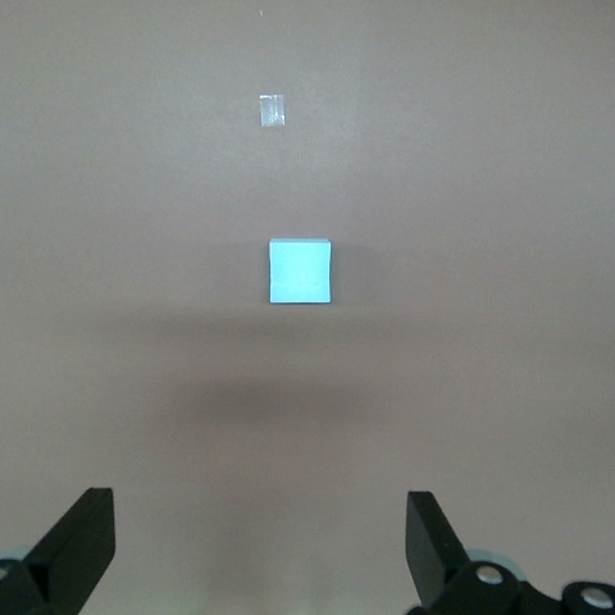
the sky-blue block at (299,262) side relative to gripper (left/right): right
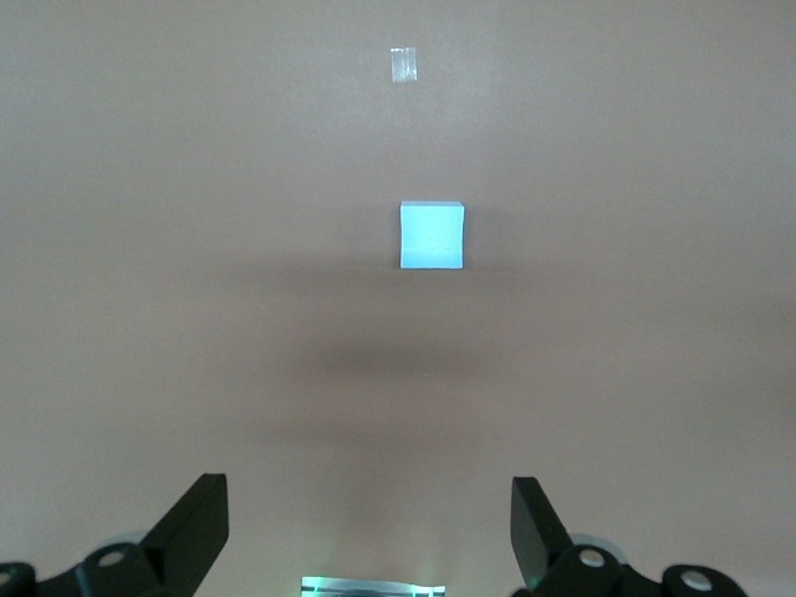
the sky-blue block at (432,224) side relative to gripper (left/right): right
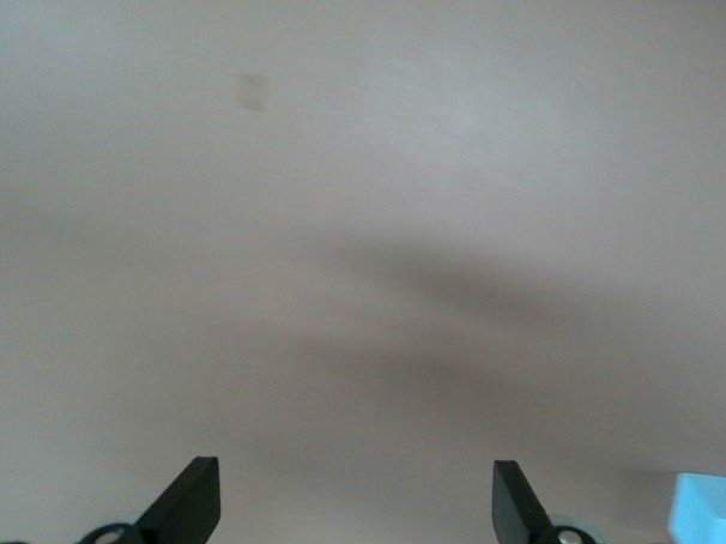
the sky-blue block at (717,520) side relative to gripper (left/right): right
